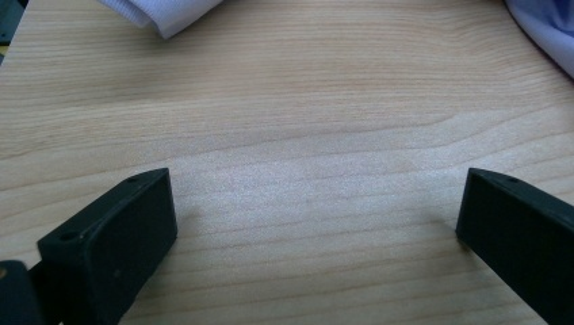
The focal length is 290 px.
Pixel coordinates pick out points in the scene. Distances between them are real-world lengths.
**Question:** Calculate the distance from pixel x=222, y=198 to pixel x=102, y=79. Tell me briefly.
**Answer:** I'd say 7.8 centimeters.

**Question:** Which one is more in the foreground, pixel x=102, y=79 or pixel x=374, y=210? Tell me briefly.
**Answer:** Pixel x=374, y=210 sits closer.

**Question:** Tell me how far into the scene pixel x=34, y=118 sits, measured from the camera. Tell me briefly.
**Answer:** Maybe 11.7 centimeters.

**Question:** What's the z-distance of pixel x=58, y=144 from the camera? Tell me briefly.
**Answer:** Pixel x=58, y=144 sits about 11.2 centimeters away.

